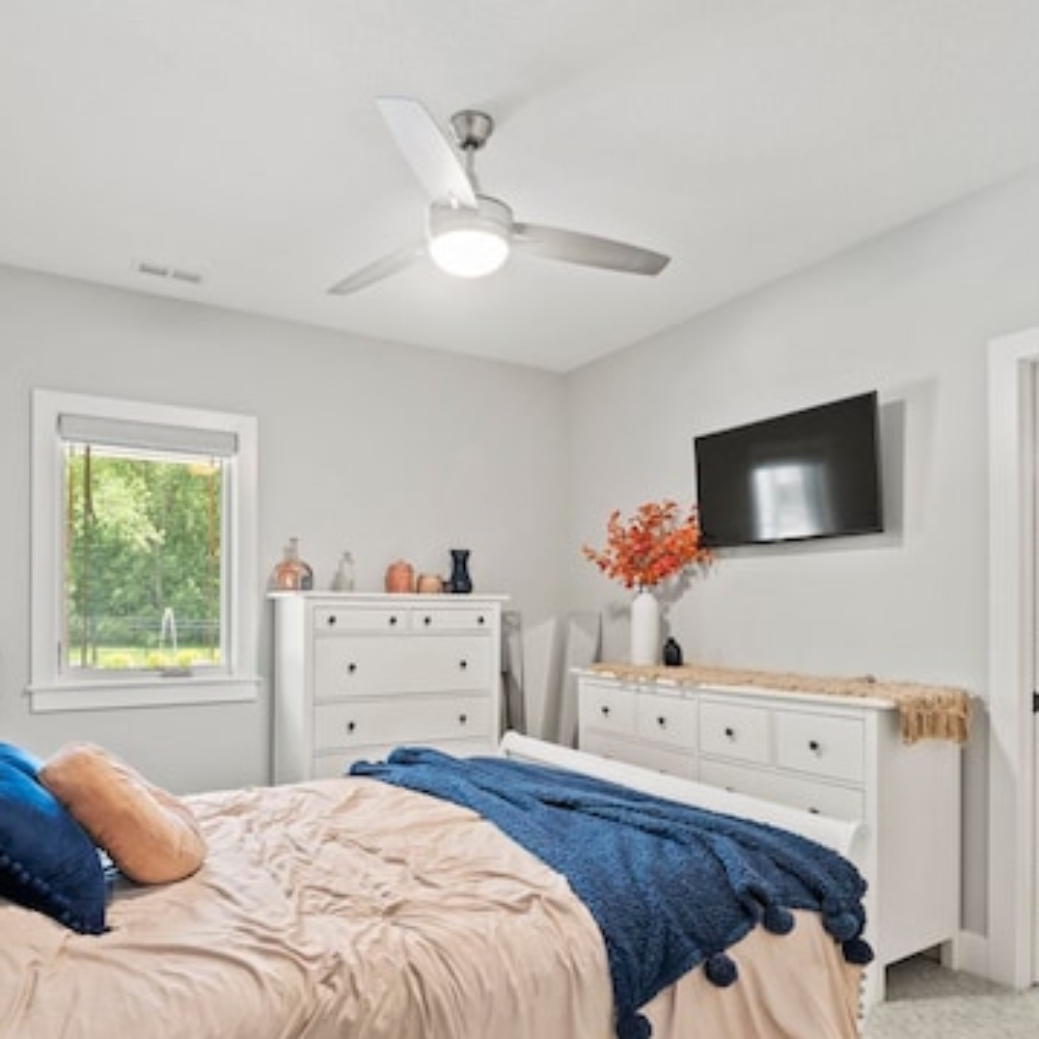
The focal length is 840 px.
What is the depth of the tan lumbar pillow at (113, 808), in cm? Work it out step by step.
Edge pixels: (72, 746), (186, 878)
Actual span ~ 37.4 cm
Span in pixels = sqrt((186 - 72)**2 + (878 - 746)**2) = 174 px
Depth = focal length * actual span / span in pixels = 840 * 37.4 / 174 = 180.6 cm
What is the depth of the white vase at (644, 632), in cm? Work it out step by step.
Edge pixels: (646, 588), (647, 667)
Actual span ~ 38.4 cm
Span in pixels = sqrt((647 - 646)**2 + (667 - 588)**2) = 79 px
Depth = focal length * actual span / span in pixels = 840 * 38.4 / 79 = 408.3 cm
